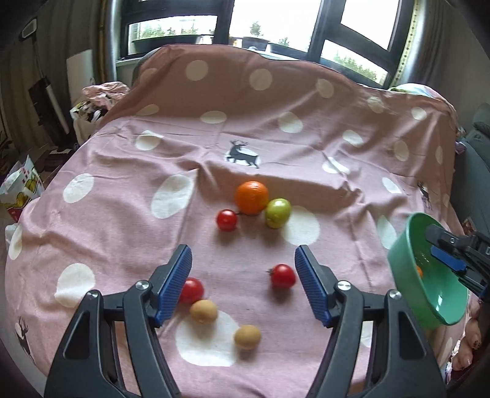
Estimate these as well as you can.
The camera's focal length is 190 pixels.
Question: Which is farther away in this picture, the brown fruit located at (204, 311) or the pink spotted cloth? Reply in plain English.
Answer: The farther one is the pink spotted cloth.

Question: How far off is the green fruit located at (278, 213) from the pink spotted cloth located at (101, 233)? Reply in plain English.
Answer: About 23.6 cm.

Question: 6 cm of clearance, enough for the green fruit located at (278, 213)? Return a boolean.
Answer: true

Question: I want to know how far the green fruit located at (278, 213) is from the camera. Reply in plain English.
Answer: Roughly 23.3 cm from the viewpoint.

